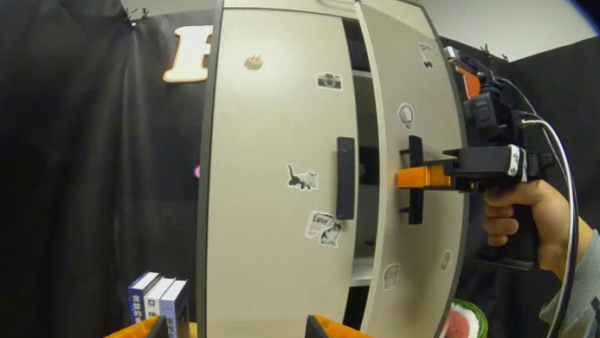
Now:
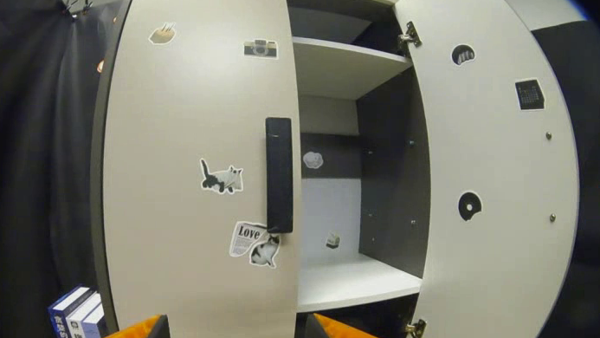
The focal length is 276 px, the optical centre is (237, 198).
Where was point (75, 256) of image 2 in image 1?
[135, 245]
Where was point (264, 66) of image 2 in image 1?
[332, 95]
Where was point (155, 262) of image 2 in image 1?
[247, 241]
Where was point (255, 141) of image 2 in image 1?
[327, 153]
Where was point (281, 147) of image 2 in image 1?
[348, 159]
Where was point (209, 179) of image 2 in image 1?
[293, 179]
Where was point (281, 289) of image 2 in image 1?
[341, 264]
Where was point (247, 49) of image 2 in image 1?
[319, 81]
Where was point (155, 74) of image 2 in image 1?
[251, 95]
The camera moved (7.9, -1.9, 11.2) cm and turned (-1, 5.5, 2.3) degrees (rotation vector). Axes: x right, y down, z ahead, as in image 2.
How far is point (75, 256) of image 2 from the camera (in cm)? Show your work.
Match in image 1: (135, 245)
Lens distortion: too large to triangulate
Estimated depth ≈ 71.7 cm
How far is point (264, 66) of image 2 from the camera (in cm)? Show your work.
Match in image 1: (332, 95)
Lens distortion: too large to triangulate
Estimated depth ≈ 32.0 cm
